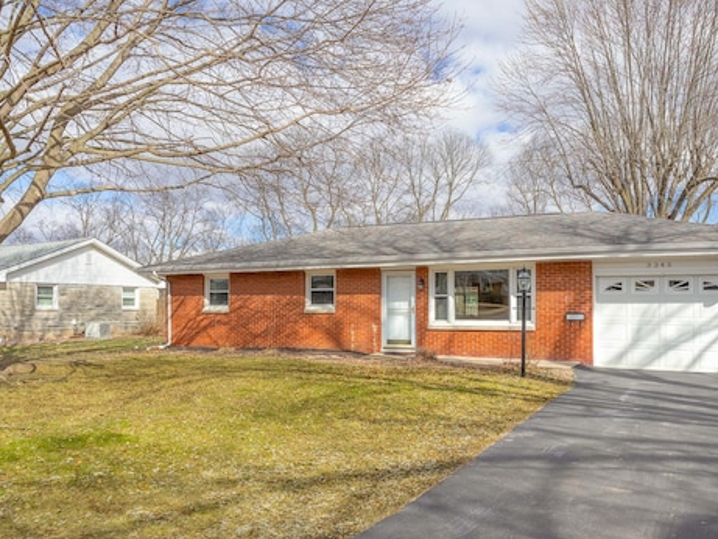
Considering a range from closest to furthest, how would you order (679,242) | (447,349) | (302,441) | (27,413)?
(302,441), (27,413), (679,242), (447,349)

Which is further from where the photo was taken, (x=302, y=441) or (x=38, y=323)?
(x=38, y=323)

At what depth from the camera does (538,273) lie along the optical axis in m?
13.3

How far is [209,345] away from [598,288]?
10922 mm

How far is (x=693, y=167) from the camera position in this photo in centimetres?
2284

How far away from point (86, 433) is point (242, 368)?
5584 millimetres

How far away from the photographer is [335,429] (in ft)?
22.7

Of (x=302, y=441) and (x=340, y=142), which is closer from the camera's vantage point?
(x=302, y=441)

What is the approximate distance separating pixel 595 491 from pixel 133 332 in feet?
80.3

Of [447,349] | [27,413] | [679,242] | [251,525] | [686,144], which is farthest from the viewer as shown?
[686,144]

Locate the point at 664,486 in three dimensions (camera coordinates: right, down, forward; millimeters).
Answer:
(2496, 1778, 4819)

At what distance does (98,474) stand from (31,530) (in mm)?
1270

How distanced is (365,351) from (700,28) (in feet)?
56.9

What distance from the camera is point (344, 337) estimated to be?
50.8ft

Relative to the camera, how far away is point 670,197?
23.5 meters

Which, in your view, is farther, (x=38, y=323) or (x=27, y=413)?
(x=38, y=323)

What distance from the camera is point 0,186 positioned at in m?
9.88

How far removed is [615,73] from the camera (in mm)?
23357

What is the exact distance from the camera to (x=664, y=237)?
40.4ft

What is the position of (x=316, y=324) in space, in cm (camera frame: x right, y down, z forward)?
(-112, 149, 1592)

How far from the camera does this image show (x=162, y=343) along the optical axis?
810 inches

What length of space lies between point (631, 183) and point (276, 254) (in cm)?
1532

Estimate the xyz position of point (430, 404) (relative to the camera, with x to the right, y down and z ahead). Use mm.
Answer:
(1000, 1885, 8276)
